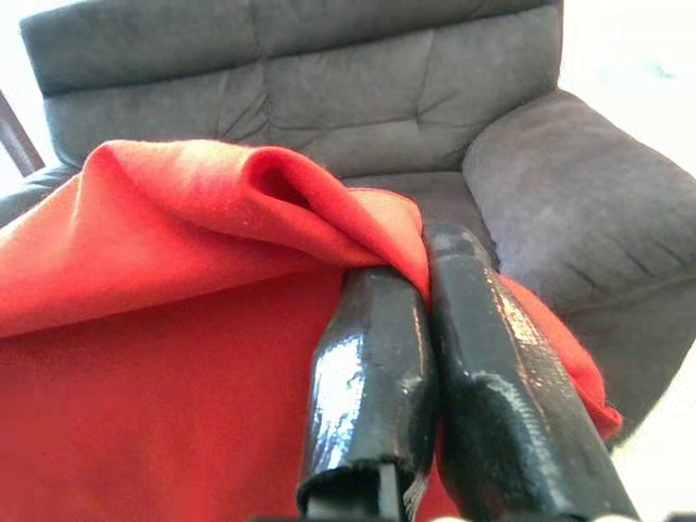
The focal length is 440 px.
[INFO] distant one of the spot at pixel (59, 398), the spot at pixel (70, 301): spot at pixel (59, 398)
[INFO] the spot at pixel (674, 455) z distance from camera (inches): 32.7
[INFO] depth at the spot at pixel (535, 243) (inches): 23.7
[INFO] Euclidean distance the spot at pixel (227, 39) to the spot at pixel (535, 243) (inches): 33.6
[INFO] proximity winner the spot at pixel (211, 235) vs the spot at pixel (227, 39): spot at pixel (211, 235)
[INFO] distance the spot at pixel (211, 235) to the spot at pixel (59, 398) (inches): 3.1
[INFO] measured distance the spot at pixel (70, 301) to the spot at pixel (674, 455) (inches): 41.8
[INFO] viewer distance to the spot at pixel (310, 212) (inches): 2.8
